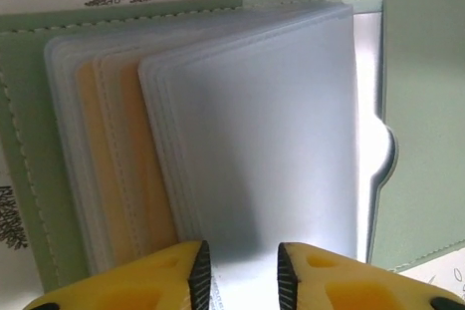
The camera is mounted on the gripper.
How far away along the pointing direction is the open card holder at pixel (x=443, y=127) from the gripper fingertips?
6.3 cm.
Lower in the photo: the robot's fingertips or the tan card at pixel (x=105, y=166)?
The robot's fingertips.
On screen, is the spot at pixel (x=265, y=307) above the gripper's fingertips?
No.
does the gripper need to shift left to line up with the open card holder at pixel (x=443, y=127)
No.
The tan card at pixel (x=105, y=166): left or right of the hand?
Left.
